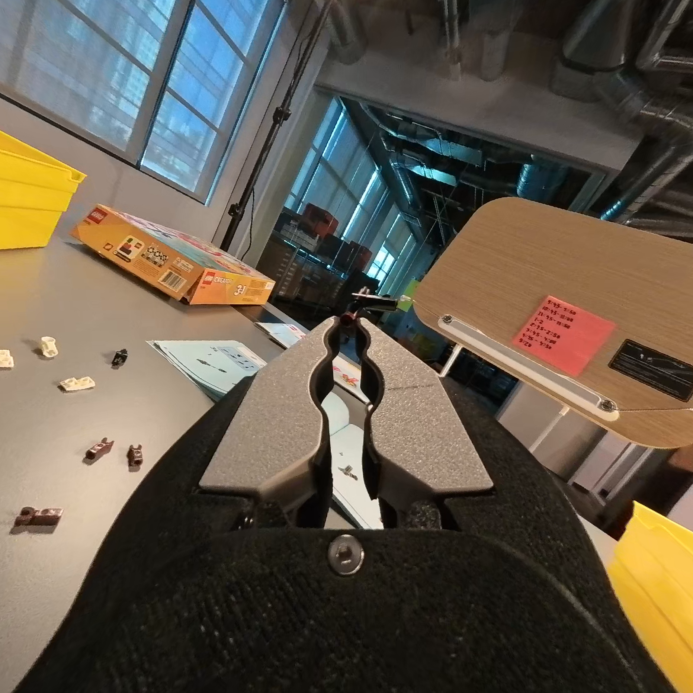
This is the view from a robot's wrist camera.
| est. distance the spot at 130,339 to the grey tabletop at 107,414 | 11.6 cm |
| est. distance the orange cardboard box at 173,264 to the open instruction booklet at 208,360 | 19.0 cm |
| est. distance the spot at 231,297 to the spot at 650,411 | 58.7 cm |
| est. distance the spot at 569,74 to the spot at 482,137 | 63.9 cm |
| est. distance the spot at 384,541 to the spot at 111,677 | 4.0 cm |
| camera distance the orange cardboard box at 173,264 minus the grey tabletop at 107,414 | 22.7 cm |
